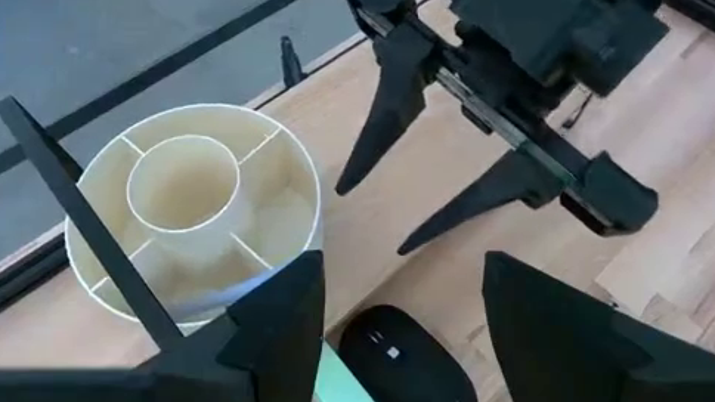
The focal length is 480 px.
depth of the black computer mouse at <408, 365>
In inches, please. 14.3 inches
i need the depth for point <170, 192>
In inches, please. 12.8 inches
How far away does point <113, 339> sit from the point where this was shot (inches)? 15.7 inches
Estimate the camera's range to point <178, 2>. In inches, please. 74.0 inches
